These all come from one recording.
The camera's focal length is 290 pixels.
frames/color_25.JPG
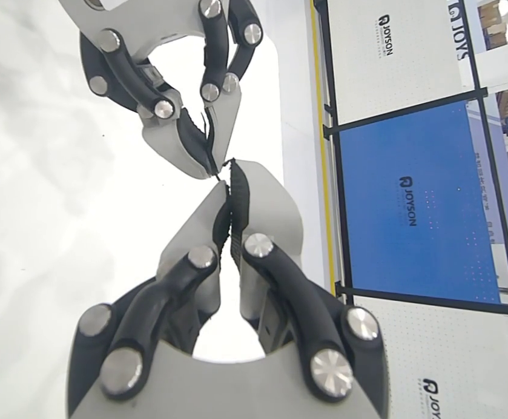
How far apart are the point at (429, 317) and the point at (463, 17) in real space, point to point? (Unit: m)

roughly 2.18 m

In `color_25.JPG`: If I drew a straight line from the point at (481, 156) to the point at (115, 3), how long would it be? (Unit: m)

roughly 2.44 m

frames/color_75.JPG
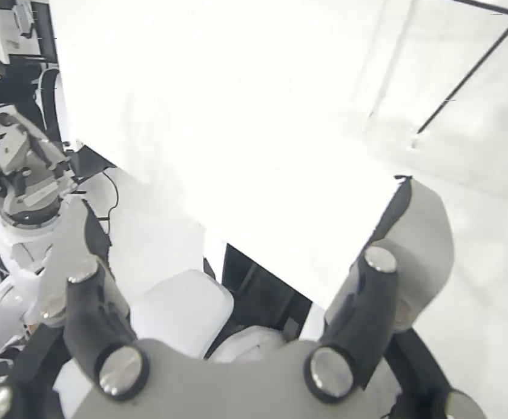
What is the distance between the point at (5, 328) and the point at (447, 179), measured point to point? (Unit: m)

roughly 0.75 m

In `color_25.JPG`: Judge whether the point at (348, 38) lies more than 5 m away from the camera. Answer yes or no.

no

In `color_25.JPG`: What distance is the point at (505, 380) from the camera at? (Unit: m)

roughly 1.67 m

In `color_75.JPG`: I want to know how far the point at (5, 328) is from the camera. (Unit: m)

roughly 0.52 m

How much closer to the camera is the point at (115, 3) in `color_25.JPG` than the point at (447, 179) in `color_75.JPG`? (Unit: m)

0.10 m

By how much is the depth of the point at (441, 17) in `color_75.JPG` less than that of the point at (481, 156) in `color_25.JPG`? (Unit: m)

1.76 m

